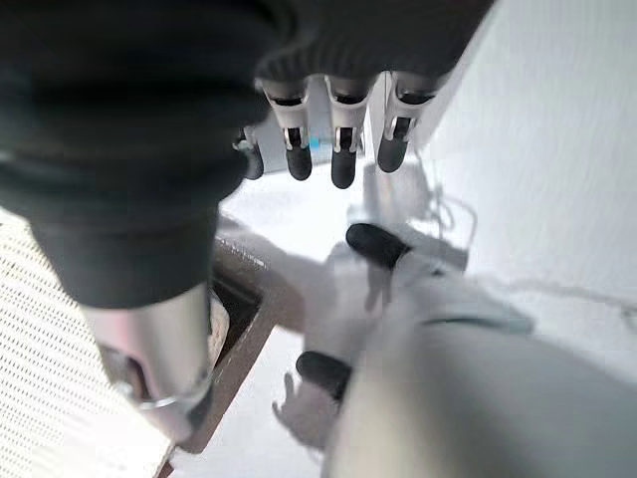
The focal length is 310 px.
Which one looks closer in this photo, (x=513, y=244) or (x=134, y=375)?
(x=134, y=375)

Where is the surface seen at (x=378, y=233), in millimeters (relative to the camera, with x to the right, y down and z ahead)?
(159, -44, 663)

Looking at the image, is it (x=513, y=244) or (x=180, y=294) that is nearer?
(x=180, y=294)

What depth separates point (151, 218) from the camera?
0.07 m

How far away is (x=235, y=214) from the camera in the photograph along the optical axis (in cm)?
72.3

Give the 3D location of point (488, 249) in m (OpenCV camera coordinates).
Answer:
(0.399, -0.010, 0.682)

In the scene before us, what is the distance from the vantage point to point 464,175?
2.185 ft

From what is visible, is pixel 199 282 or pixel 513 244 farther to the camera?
pixel 513 244

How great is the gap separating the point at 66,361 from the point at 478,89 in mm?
809

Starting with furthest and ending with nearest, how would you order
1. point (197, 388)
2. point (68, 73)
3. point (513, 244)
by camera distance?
point (513, 244) → point (197, 388) → point (68, 73)

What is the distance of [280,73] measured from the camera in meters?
0.11

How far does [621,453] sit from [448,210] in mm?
604

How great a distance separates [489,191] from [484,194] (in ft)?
0.04

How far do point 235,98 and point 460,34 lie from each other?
55 millimetres

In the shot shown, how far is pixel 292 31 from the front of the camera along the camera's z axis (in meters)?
0.07

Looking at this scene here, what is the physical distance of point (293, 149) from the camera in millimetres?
185

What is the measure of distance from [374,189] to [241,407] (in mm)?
608

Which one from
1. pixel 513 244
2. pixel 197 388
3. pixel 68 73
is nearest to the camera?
pixel 68 73

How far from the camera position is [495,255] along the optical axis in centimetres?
68.2

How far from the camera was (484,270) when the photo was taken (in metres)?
0.69

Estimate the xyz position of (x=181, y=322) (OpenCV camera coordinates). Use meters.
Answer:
(-0.046, 0.026, 0.119)

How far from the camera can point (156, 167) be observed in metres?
0.06

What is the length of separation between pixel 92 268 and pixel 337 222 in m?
0.64
